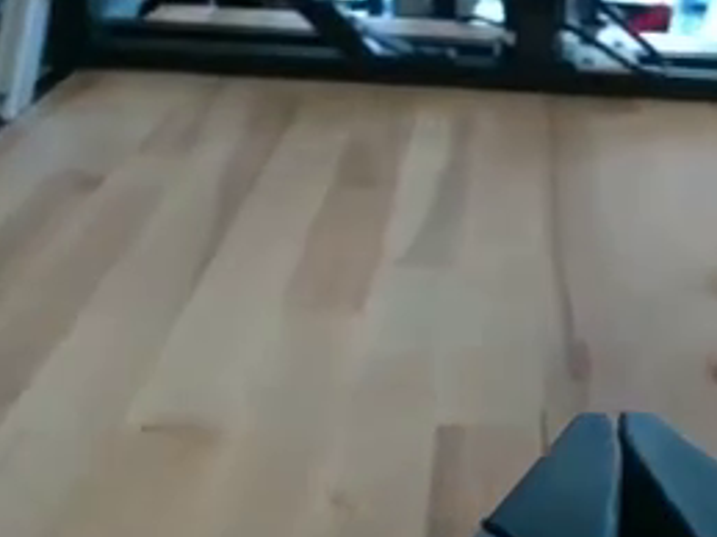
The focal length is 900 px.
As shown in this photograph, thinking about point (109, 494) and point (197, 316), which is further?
point (197, 316)

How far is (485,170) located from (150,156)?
0.217 meters

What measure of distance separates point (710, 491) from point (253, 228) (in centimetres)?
46.8

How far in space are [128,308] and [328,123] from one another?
0.256 metres

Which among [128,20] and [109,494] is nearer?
[109,494]

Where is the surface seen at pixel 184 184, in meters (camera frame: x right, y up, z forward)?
(-0.103, 0.051, 0.589)

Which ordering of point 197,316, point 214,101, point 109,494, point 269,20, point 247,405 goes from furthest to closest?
1. point 269,20
2. point 214,101
3. point 197,316
4. point 247,405
5. point 109,494

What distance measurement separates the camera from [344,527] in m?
0.334

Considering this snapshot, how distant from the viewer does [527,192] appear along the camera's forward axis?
566 mm

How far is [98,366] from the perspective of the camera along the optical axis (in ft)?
1.405

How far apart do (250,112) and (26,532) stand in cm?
40.7

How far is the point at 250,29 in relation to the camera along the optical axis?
793 mm

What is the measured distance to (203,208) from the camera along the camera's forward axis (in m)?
0.559

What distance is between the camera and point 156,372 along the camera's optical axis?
422 mm

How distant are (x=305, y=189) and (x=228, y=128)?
0.115m

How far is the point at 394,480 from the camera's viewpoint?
0.353 meters

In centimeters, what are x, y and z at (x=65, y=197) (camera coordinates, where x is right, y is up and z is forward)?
(-16.7, 4.0, 57.8)

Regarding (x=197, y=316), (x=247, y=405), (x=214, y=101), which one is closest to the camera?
(x=247, y=405)

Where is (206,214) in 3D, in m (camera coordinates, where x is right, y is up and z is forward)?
(-0.085, 0.031, 0.555)

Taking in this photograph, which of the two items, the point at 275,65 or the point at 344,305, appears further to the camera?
the point at 275,65

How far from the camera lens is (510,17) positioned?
0.714 m

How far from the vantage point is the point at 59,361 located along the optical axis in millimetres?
434

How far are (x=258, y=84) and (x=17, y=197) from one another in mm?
230
